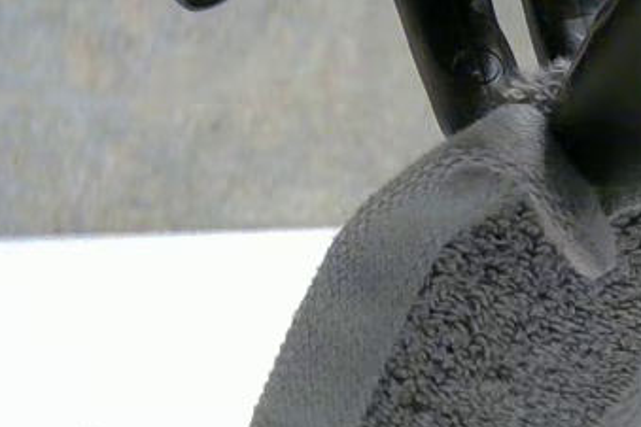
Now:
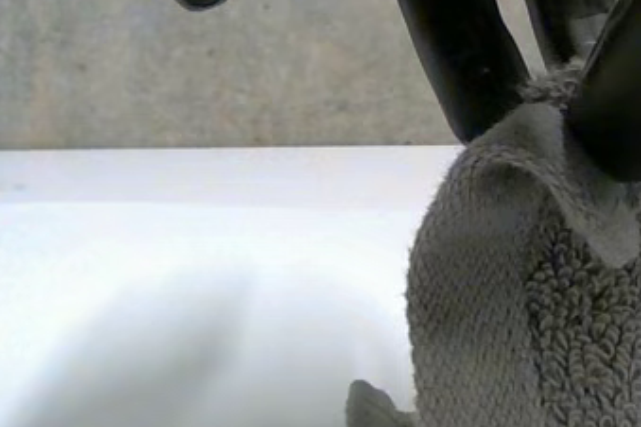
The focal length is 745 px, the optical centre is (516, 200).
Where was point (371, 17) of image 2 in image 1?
[177, 36]
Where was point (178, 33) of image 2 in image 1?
[7, 54]
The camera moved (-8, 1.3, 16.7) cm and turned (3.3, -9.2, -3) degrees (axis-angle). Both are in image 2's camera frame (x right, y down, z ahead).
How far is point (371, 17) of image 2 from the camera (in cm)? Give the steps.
Same point in image 1: (177, 36)
Lens distortion: small
With the camera's turn undone = (177, 36) rotated by (-3.3, 9.2, 3) degrees = (323, 75)
Shift in y = 75 − 17 = 58 px
Pixels from centre = 75 − 200 = -125 px
Depth = (focal length × move down − pixels from centre × move ahead) / shift = (745 × 1.3 − (-125) × 16.7) / 58 = (968.5 − (-2087.5)) / 58 = 3056 / 58 = 52.7 cm
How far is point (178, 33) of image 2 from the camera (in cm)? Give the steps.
Same point in image 1: (7, 54)
Lens distortion: small
With the camera's turn undone = (7, 54) rotated by (-3.3, 9.2, 3) degrees = (176, 88)
Shift in y = 88 − 33 = 55 px
Pixels from centre = 88 − 200 = -112 px
Depth = (focal length × move down − pixels from centre × move ahead) / shift = (745 × 1.3 − (-112) × 16.7) / 55 = (968.5 − (-1870.4)) / 55 = 2838.9 / 55 = 51.6 cm
